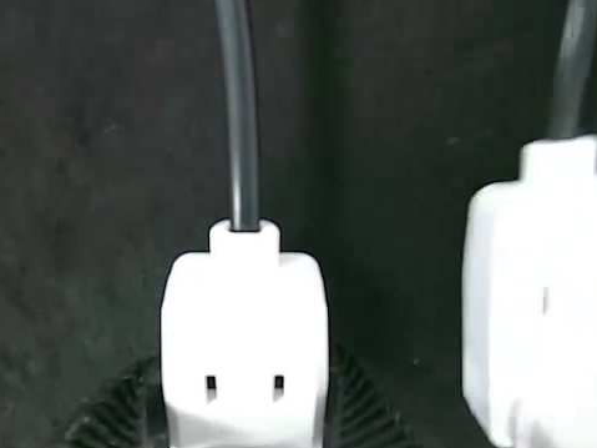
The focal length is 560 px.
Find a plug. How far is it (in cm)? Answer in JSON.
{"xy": [566, 260], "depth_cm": 9.5}
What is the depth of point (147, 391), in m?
0.11
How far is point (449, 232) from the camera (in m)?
0.11
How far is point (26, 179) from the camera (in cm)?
11.5
